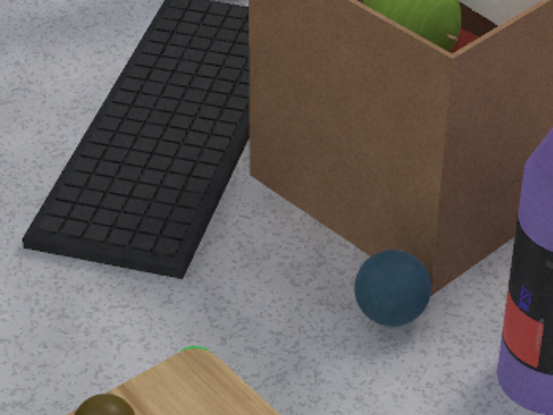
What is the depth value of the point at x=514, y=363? 1.15 metres.
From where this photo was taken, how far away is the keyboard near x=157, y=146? 1.37 metres.
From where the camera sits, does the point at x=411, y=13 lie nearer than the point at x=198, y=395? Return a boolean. False
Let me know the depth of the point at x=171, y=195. 1.31 metres.
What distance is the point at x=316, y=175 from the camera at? 1.29 metres.
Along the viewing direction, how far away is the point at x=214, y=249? 1.29 metres.
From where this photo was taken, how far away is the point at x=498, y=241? 1.29 metres.
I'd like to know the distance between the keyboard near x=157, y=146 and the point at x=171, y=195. 0.07 metres.
